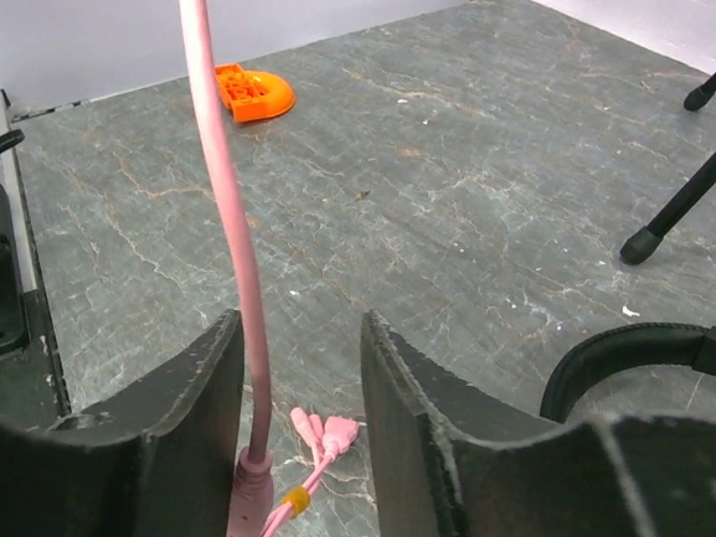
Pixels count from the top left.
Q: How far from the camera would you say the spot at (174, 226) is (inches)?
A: 16.8 inches
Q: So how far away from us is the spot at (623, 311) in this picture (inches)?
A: 14.9 inches
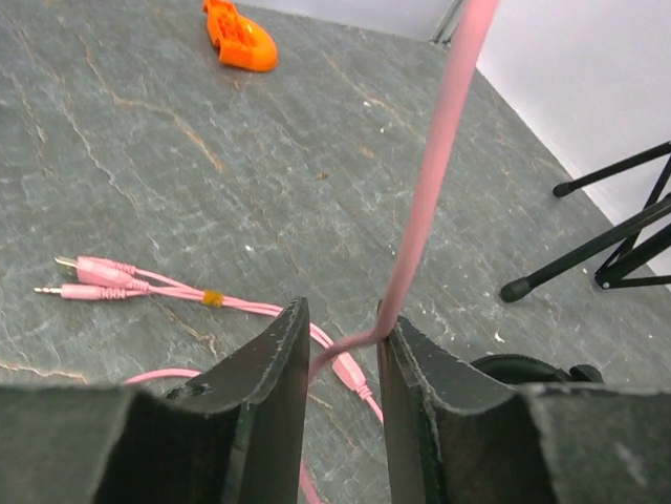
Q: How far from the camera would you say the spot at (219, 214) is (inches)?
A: 13.8 inches
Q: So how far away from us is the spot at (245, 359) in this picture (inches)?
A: 3.6 inches
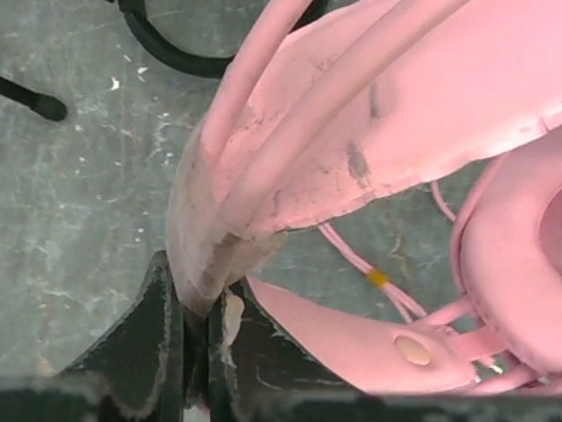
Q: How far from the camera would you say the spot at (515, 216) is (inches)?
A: 8.0 inches
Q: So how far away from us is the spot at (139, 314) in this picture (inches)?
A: 4.0 inches
